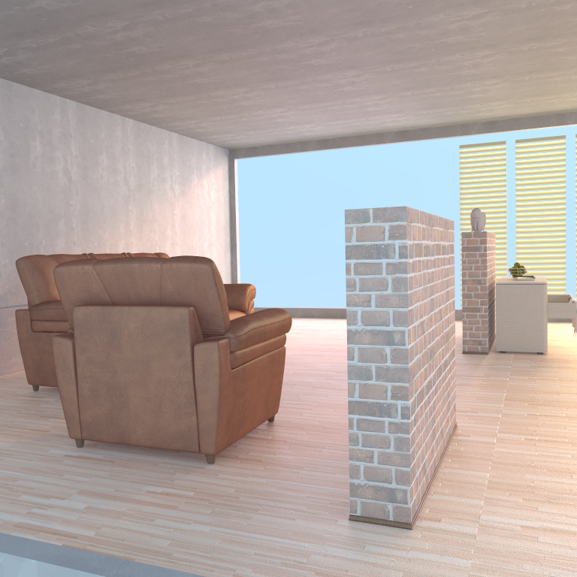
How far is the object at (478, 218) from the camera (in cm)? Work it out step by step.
Edges: (477, 207), (477, 232)
Real size ≈ 21.7 cm
Size in pixels = 232 - 207 = 25 px
Focal length ≈ 670 px
Distance = focal length × real size / size in pixels = 670 × 21.7 / 25 = 581.6 cm
